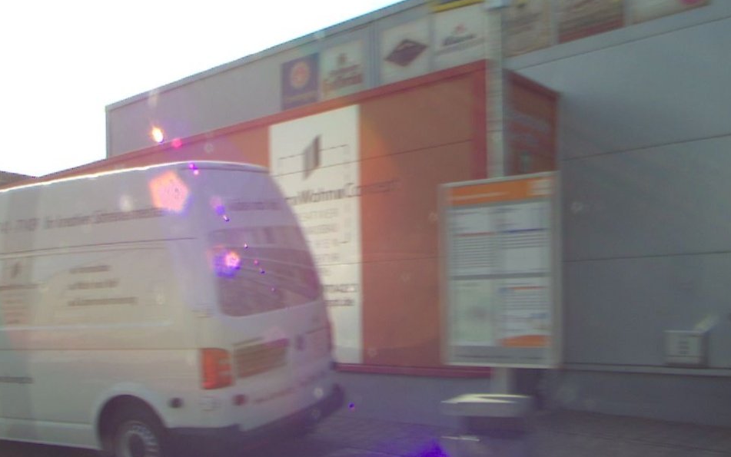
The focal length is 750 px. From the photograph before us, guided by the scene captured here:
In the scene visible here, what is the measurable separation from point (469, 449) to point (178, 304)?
2.63 m

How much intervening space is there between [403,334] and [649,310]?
91.8 inches

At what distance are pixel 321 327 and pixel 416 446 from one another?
4.12ft

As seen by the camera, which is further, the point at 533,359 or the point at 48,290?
the point at 48,290

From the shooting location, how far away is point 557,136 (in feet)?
26.6

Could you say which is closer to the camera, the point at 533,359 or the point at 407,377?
the point at 533,359

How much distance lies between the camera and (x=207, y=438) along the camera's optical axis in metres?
5.18

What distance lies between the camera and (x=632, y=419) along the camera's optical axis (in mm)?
7221

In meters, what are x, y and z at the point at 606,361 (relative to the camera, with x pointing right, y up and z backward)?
(2.36, -1.28, -7.63)

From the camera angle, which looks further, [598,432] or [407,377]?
[407,377]

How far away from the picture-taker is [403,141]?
7552 mm

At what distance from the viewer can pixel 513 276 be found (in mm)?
3490

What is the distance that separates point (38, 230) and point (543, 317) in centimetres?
447

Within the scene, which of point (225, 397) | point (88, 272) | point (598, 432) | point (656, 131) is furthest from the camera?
point (656, 131)

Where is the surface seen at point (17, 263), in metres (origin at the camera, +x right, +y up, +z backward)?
(-2.98, -0.28, -6.22)

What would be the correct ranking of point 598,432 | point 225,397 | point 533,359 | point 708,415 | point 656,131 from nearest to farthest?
1. point 533,359
2. point 225,397
3. point 598,432
4. point 708,415
5. point 656,131

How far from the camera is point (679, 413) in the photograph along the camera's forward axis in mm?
7103

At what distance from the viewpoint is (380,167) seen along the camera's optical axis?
7.68 m

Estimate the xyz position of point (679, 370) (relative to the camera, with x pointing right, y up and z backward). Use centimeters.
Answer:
(285, -126, -711)

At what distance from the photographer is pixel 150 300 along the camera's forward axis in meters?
5.49

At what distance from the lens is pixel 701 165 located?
7286 mm

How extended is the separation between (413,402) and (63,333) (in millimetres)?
3257

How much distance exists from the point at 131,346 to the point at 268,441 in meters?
1.25
